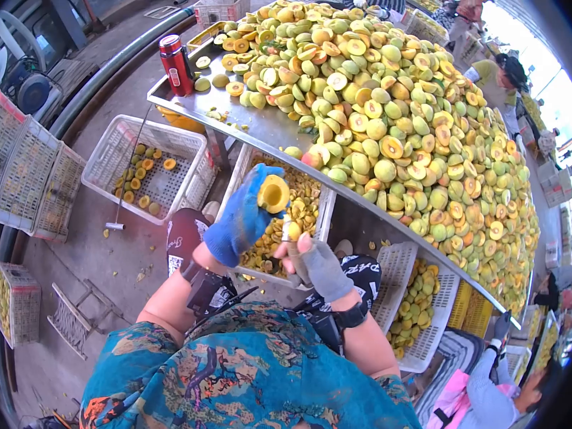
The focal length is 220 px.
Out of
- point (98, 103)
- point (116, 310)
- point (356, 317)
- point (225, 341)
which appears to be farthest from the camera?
point (98, 103)

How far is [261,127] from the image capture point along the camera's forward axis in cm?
62.3

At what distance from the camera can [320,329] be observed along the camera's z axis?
312 millimetres

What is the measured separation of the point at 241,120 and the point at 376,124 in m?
0.396

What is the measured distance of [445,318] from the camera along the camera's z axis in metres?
0.678

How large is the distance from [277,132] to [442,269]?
3.187ft

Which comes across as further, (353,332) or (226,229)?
(353,332)

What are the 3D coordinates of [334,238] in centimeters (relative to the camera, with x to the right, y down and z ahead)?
(22.5, 10.7, 99.2)

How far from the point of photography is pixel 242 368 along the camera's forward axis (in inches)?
8.15

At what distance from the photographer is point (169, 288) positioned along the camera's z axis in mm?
302

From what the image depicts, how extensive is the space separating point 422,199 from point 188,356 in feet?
2.161

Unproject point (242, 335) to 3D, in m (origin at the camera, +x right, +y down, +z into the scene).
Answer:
(-0.056, 0.166, 0.264)

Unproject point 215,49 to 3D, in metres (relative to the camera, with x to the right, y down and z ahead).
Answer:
(-0.261, -0.666, 0.665)

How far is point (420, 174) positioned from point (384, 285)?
0.504 m

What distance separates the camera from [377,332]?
0.322 meters

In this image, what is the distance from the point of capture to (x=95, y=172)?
0.667m

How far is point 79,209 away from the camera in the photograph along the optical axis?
77.8 centimetres

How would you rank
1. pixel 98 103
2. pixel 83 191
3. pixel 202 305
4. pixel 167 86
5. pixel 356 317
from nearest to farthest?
pixel 202 305 < pixel 356 317 < pixel 167 86 < pixel 83 191 < pixel 98 103

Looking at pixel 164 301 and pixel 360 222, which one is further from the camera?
pixel 360 222

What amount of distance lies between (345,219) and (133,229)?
99.7 centimetres

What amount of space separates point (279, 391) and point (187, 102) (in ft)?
2.591

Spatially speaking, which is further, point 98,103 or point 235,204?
point 98,103

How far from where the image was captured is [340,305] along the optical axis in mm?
335
